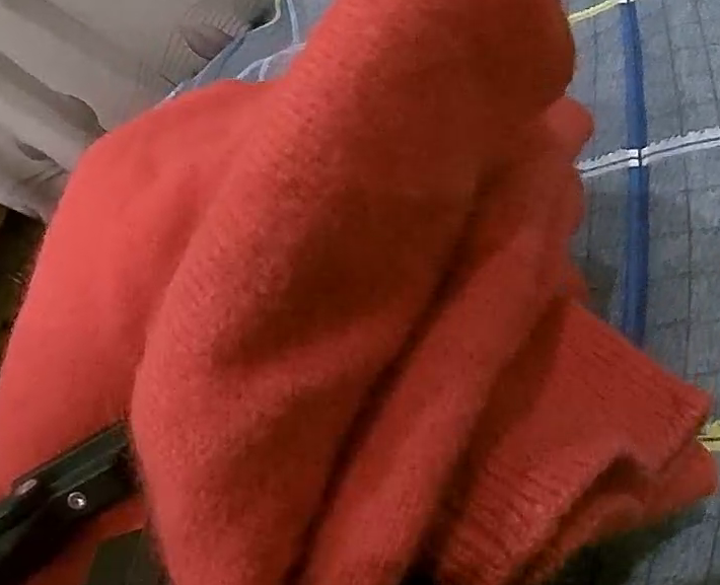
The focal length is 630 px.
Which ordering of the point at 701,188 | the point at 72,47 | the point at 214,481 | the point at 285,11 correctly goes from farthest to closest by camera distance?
the point at 72,47, the point at 285,11, the point at 701,188, the point at 214,481

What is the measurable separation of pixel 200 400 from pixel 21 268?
3.825ft

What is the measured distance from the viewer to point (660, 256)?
18.0cm

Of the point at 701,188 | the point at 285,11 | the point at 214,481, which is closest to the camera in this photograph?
the point at 214,481

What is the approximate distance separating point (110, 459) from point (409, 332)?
0.086 metres

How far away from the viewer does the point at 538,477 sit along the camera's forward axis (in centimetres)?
8.7

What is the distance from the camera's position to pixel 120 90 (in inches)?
29.07

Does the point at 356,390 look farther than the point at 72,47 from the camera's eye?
No

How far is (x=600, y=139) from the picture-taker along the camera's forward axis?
0.732ft

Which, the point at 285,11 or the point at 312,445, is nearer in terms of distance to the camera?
the point at 312,445

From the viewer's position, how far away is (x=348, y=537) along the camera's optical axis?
0.078 m

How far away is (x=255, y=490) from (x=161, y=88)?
0.765 metres

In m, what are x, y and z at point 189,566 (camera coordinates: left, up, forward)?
(0.021, -0.036, 0.073)

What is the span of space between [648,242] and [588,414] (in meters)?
0.114

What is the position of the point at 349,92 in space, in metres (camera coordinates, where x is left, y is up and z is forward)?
(0.001, 0.025, 0.076)

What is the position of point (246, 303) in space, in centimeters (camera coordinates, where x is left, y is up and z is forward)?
(1.4, -0.1, 7.6)

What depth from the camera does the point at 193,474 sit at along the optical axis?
7.3 cm

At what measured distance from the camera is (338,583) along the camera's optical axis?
0.247ft

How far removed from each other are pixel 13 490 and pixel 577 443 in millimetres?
124

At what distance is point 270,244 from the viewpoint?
0.076m

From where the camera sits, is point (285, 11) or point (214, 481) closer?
point (214, 481)

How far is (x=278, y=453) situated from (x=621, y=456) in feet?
0.175

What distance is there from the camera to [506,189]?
99 millimetres
